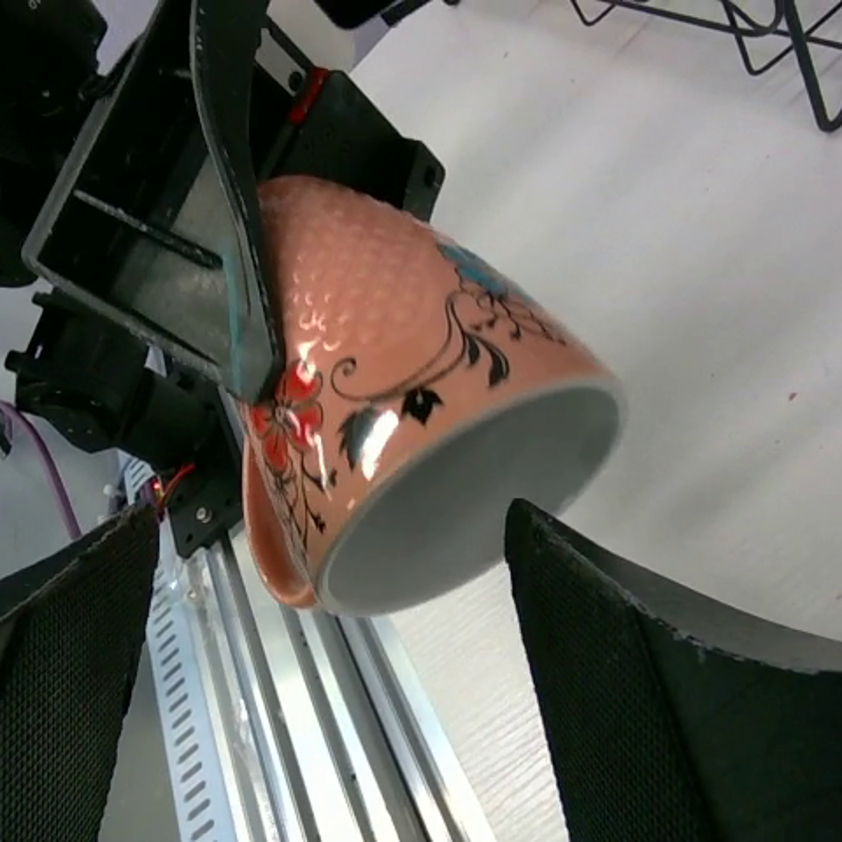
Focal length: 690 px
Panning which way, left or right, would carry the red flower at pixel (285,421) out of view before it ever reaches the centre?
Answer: right
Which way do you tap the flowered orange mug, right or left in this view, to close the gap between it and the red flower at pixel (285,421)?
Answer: left
